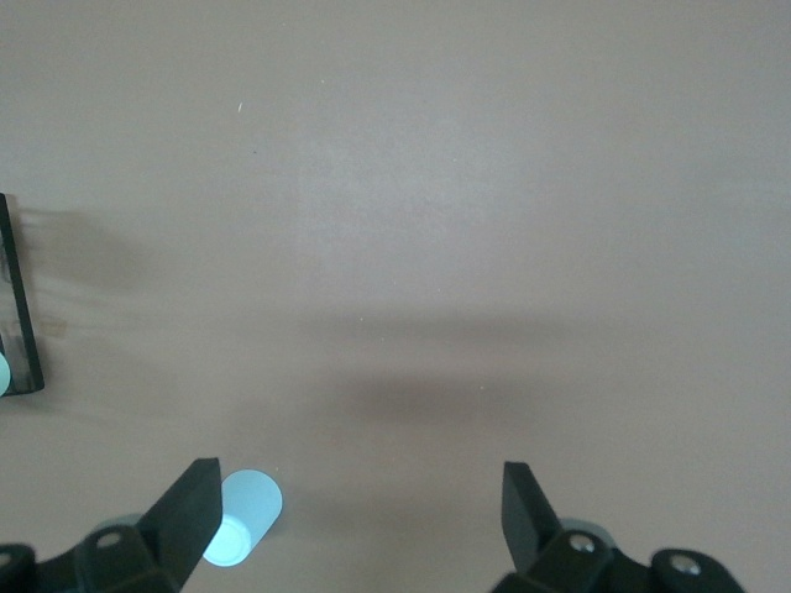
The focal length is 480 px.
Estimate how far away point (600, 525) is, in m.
0.548
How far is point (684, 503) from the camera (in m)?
0.542
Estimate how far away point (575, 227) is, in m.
0.511
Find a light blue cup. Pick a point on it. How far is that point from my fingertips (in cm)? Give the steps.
Where the fingertips would meet: pixel (367, 472), depth ~ 16.4 cm
Light blue cup: pixel (251, 493), depth ~ 52.4 cm
Ahead = object depth - fingertip depth = 52.4 - 16.4 = 36.0 cm
Right of the fingertips ~ -15.1 cm
Down from the fingertips ~ 15.6 cm
Total distance = sqrt(ahead**2 + right**2 + down**2) = sqrt(36.0**2 + (-15.1)**2 + 15.6**2) = 42.0 cm
